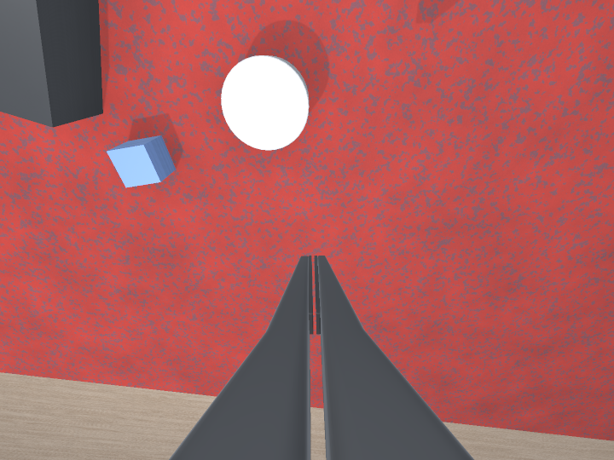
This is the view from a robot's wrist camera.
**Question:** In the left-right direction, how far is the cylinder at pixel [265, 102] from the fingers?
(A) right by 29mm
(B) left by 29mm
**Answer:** B

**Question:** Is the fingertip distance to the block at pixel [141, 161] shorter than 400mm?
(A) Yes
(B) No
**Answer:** A

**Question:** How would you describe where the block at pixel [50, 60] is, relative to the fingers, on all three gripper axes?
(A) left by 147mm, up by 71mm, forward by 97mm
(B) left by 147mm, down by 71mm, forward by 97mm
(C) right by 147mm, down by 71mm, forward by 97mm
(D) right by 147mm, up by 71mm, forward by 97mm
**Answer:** A

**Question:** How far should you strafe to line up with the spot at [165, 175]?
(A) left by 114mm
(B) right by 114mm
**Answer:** A

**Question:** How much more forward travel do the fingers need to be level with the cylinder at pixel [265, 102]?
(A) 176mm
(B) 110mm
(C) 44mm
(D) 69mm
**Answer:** B

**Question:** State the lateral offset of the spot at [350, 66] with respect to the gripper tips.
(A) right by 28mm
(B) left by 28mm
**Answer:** A

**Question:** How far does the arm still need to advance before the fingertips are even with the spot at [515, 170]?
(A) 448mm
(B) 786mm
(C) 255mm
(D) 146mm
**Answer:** D

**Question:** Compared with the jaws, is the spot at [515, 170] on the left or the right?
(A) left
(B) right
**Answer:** B

